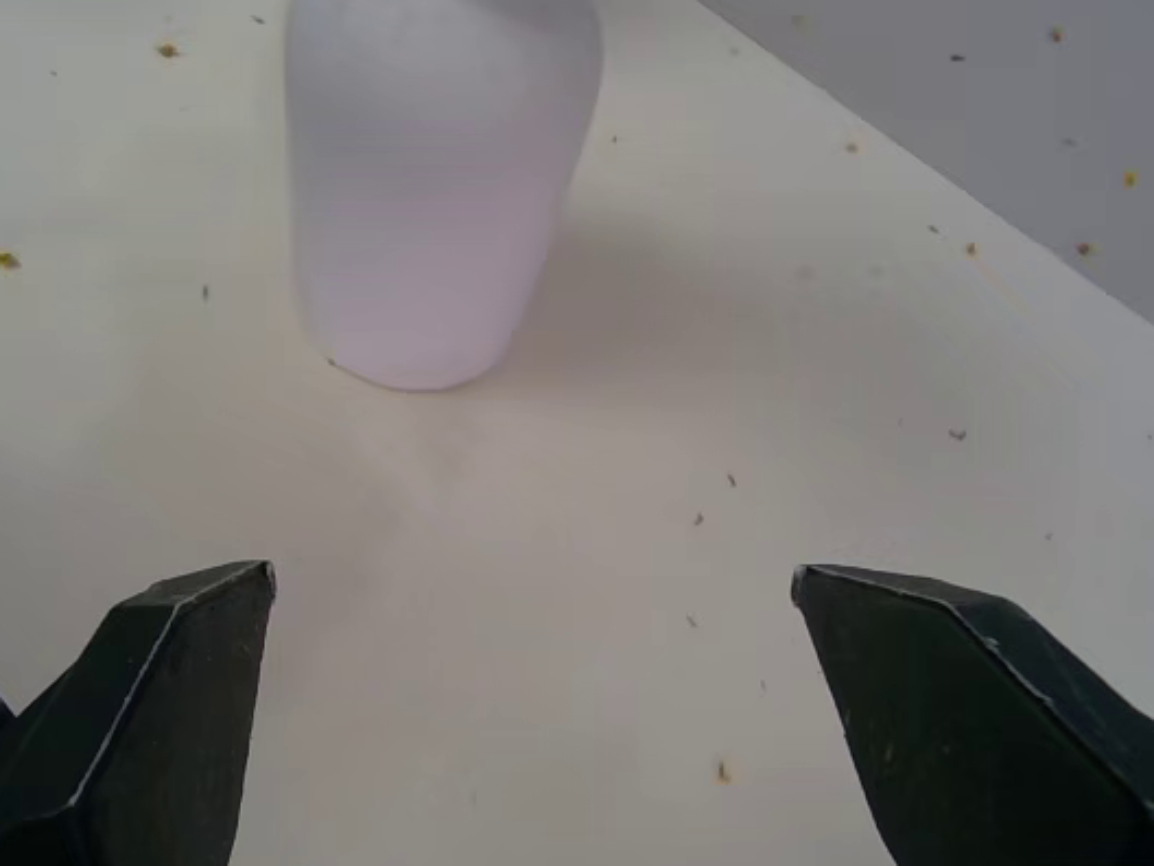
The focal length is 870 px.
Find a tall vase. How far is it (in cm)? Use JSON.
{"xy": [440, 95], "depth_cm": 18.0}
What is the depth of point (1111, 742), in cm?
6.2
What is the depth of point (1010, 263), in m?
0.380
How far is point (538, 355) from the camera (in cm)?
29.6
